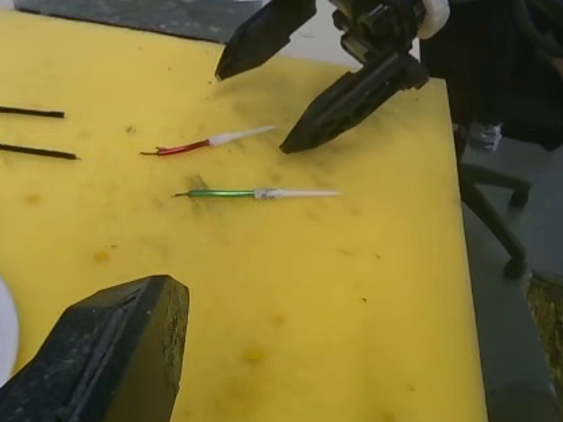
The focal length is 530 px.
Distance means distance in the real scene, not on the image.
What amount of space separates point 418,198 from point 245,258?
103mm

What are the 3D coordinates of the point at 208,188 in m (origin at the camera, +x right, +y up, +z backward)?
(-0.035, 0.010, -0.264)

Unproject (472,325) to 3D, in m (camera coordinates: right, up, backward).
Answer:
(0.079, -0.047, -0.210)

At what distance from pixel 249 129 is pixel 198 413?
0.181 meters

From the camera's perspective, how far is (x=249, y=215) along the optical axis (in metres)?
0.252

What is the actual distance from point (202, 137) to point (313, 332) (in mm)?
144

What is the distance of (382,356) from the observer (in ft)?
0.636

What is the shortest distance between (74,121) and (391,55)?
6.94 inches

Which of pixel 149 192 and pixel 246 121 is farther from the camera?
pixel 246 121

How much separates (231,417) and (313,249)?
0.090 m

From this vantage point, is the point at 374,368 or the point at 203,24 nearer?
the point at 374,368

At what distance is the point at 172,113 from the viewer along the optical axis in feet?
1.042

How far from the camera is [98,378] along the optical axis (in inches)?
2.47

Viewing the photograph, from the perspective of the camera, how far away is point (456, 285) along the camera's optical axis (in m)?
0.227

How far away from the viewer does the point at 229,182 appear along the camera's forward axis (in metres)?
0.270

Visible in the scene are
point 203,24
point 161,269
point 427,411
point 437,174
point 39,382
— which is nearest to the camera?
point 39,382

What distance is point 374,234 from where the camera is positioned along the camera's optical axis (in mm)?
250

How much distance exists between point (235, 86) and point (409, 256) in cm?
17.4

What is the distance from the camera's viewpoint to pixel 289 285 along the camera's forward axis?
219mm

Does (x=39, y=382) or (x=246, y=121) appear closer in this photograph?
(x=39, y=382)

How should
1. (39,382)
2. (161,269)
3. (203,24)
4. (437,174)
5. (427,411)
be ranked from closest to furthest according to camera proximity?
(39,382)
(427,411)
(161,269)
(437,174)
(203,24)

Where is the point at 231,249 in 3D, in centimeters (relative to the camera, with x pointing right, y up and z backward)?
(-2.1, -1.7, -23.2)

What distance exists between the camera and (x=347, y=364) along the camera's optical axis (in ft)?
0.623
